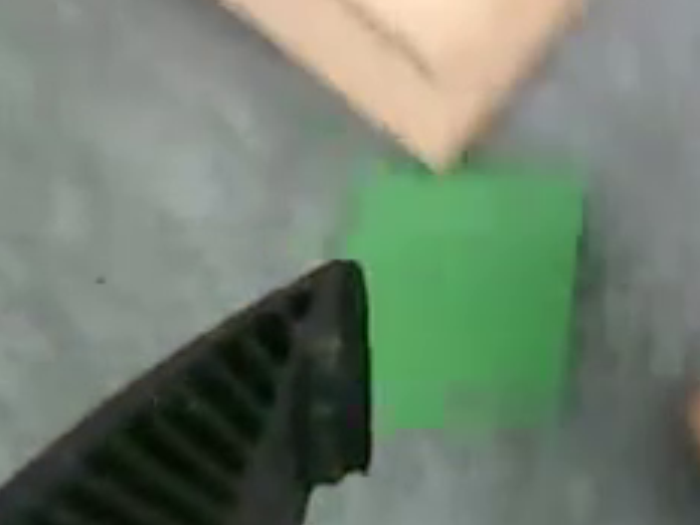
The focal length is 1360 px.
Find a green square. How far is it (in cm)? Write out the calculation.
Position in the image: (466, 254)
Edge pixels: (459, 425), (464, 172)
Apparent size = √((464 − 459)² + (425 − 172)²) = 253 px
Actual size ≈ 3.7 cm
Distance = focal length × actual size / apparent size = 1360 × 3.7 / 253 = 19.9 cm
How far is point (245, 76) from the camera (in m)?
0.203
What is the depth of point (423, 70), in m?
0.208
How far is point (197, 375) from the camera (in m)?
0.108
